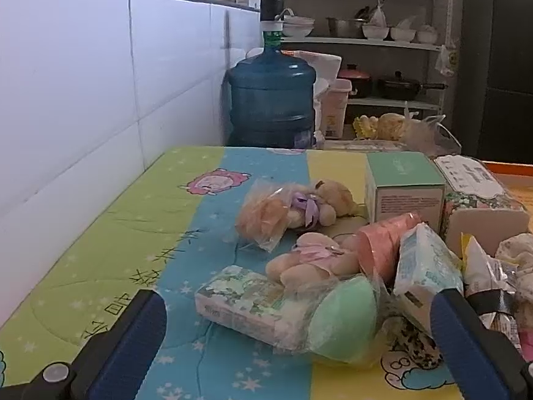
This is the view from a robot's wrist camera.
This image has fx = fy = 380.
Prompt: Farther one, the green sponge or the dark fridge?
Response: the dark fridge

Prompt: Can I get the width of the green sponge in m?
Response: around 0.038m

